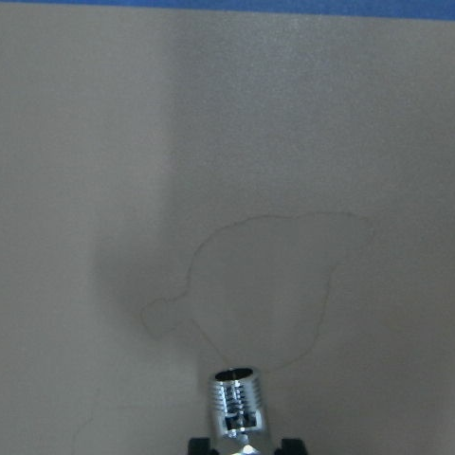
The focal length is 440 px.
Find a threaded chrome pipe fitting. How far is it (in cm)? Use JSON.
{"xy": [238, 405], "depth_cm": 15.8}
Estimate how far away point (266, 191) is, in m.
0.193
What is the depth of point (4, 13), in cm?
20.5
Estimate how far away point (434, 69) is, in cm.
18.5
